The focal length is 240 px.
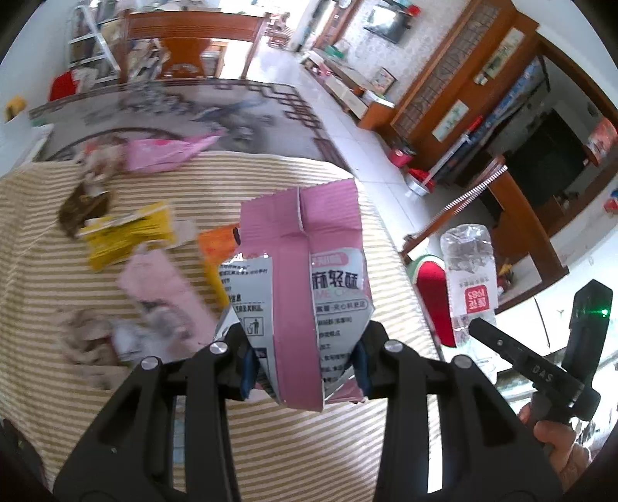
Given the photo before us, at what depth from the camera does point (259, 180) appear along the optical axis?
1.102 ft

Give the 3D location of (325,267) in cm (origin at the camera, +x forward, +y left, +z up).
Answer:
(9.4, -0.7, -1.0)

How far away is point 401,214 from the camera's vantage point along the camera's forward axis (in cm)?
176.5

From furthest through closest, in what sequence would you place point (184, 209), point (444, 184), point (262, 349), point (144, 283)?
point (444, 184) > point (184, 209) > point (144, 283) > point (262, 349)

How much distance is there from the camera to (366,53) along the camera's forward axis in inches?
94.08

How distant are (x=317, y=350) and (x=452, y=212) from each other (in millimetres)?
696

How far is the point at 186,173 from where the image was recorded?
0.964ft

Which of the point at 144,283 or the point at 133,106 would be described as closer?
the point at 144,283

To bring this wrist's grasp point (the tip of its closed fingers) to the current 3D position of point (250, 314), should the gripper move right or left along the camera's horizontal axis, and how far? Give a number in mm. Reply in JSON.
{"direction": "left", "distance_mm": 23}

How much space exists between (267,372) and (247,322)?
2.2cm

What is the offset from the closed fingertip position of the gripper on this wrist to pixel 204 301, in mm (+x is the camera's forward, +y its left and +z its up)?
(91, 105, -25)

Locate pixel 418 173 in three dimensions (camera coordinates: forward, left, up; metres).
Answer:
(2.021, -1.051, 0.651)

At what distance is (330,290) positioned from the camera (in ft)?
0.297

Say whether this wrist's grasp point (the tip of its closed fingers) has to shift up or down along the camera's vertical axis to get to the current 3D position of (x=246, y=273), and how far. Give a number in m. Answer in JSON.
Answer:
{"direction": "up", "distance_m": 0.022}

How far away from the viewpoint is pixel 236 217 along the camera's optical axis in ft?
0.947

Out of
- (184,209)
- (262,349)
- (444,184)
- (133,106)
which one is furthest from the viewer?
(444,184)

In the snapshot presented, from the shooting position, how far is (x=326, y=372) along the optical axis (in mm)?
84

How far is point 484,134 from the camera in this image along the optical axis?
1.708 metres

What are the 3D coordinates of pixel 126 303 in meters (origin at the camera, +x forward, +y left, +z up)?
(0.184, 0.184, -0.062)

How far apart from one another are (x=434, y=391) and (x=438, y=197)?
2595 mm

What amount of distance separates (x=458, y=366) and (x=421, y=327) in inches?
11.03

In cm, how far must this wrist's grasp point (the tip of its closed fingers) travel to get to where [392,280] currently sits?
23.7

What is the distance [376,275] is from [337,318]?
252 mm

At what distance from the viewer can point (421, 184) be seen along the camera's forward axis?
196.3 cm

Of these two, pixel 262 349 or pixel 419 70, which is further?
pixel 419 70

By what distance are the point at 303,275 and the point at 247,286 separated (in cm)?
2.4

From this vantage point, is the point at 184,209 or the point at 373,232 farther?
the point at 373,232
